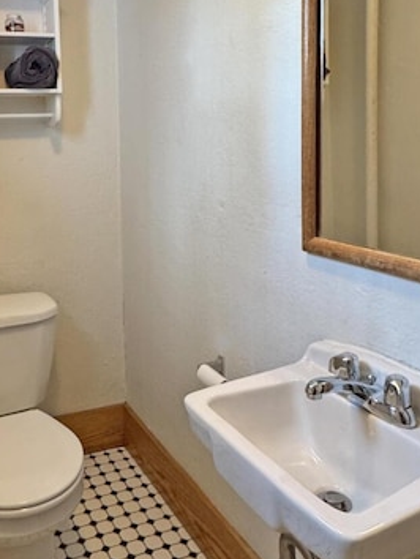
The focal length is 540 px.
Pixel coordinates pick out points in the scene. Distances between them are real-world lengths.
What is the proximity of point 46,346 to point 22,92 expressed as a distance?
884 millimetres

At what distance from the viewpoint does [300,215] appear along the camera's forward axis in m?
1.26

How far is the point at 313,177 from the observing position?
3.96 ft

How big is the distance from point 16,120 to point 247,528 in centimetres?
151

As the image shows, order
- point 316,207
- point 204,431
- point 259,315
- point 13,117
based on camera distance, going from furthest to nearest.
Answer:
point 13,117 > point 259,315 > point 316,207 > point 204,431

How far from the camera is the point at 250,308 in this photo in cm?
148

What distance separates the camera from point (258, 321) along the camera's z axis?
57.2 inches

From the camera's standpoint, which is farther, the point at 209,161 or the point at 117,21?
the point at 117,21

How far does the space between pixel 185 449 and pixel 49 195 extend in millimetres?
1036

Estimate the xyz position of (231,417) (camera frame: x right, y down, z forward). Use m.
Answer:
(0.03, 0.27, 1.13)

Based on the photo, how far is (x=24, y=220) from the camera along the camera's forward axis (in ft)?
6.38

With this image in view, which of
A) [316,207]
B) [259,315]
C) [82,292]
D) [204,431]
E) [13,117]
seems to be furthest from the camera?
[82,292]

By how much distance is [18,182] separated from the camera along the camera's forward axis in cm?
190

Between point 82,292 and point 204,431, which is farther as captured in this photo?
point 82,292

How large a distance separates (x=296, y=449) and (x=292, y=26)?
3.00 ft

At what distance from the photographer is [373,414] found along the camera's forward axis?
1.10 m

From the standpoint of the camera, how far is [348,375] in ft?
3.67

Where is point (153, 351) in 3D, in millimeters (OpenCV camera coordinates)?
(-227, 253, 2034)

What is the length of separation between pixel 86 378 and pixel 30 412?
49cm

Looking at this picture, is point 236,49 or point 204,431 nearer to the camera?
point 204,431

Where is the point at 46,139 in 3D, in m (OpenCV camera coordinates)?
(-0.62, -0.54, 1.91)

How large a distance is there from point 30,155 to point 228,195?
855 millimetres

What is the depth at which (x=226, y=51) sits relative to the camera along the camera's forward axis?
1405mm
